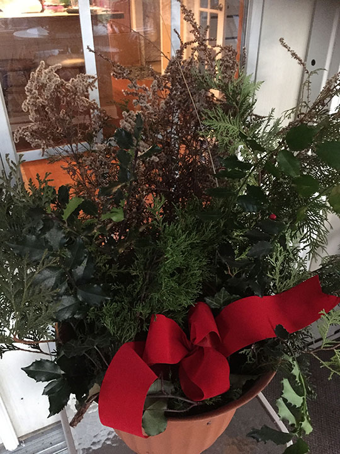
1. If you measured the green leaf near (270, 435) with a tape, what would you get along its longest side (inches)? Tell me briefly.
I'd put the green leaf near (270, 435) at 2.3 inches.
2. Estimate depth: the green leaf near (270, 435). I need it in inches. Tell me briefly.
It's about 28.9 inches away.
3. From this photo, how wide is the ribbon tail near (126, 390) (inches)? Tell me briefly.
Something like 2.4 inches.
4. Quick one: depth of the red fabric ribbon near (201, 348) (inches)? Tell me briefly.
32.7 inches, roughly.
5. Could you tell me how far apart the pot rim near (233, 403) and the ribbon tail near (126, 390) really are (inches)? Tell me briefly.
approx 6.9 inches
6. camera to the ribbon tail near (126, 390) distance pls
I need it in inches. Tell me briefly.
Around 30.3 inches.
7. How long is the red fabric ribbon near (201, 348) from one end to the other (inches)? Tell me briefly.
Estimated 13.9 inches.
